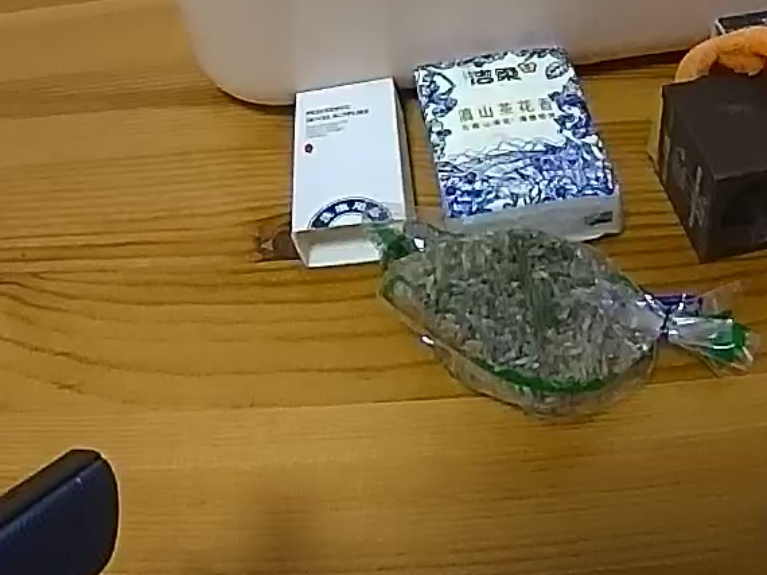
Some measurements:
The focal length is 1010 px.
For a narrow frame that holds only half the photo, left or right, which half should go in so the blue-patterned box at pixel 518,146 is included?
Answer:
right
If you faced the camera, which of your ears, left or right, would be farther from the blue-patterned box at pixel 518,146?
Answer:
right
